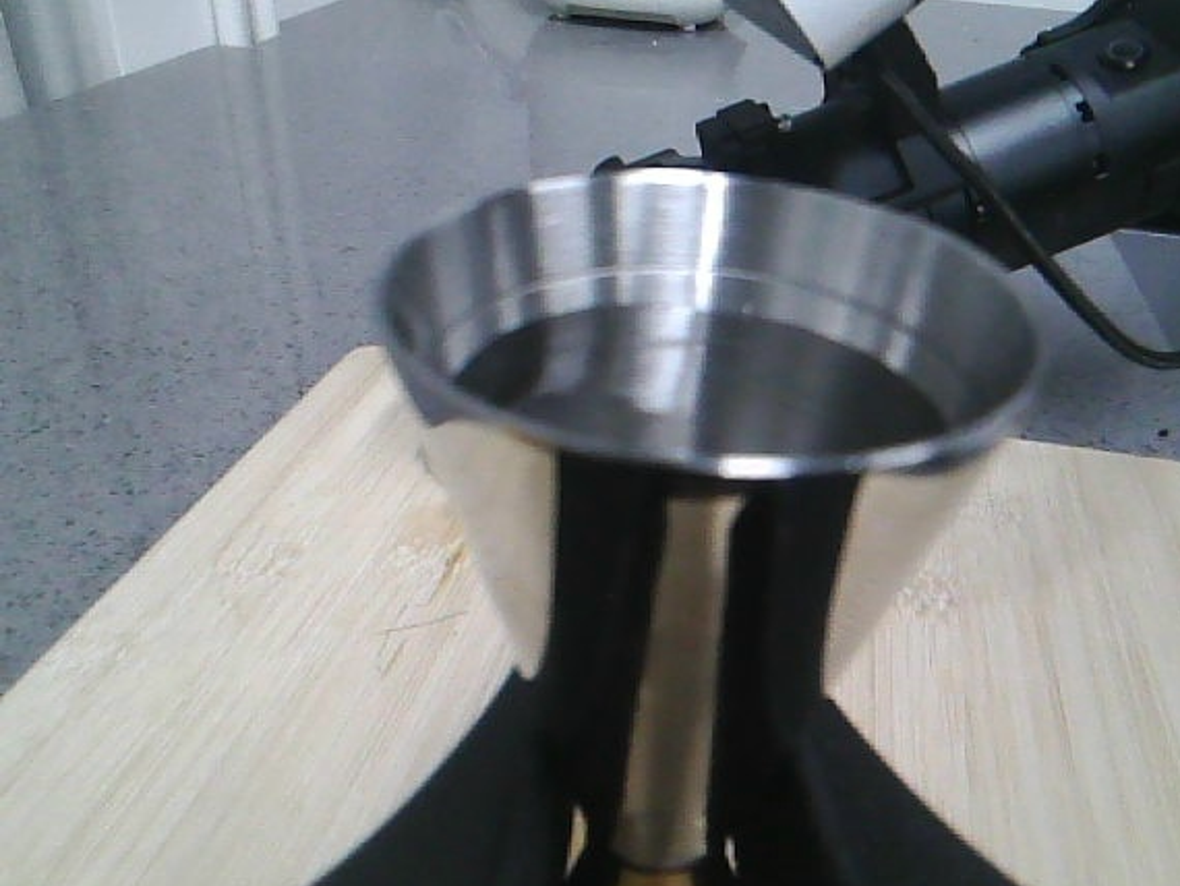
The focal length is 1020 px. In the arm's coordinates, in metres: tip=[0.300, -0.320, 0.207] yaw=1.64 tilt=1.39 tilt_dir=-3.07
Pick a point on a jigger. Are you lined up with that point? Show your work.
Jigger: pixel (711, 398)
Going straight down, the gripper lands at: (660, 709)
Offset right in the image ≈ 0.004 m
Offset up in the image ≈ 0.001 m
Image right, in the arm's axes = (cos(yaw), sin(yaw)) = (cos(1.64), sin(1.64)) = (-0.069, 0.998)
Image up, in the arm's axes = (-sin(yaw), cos(yaw)) = (-0.998, -0.069)
Move = offset right * image right + offset up * image up = 0.004 * (-0.069, 0.998) + 0.001 * (-0.998, -0.069) = (-0.001, 0.004) m
New position = tip + move = (0.300, -0.320) + (-0.001, 0.004) = (0.299, -0.316) m
Length of the move = sqrt((-0.001)^2 + 0.004^2) = 0.004 m
Lined up (within 0.02 m)? 0.004 < 0.02, so yes
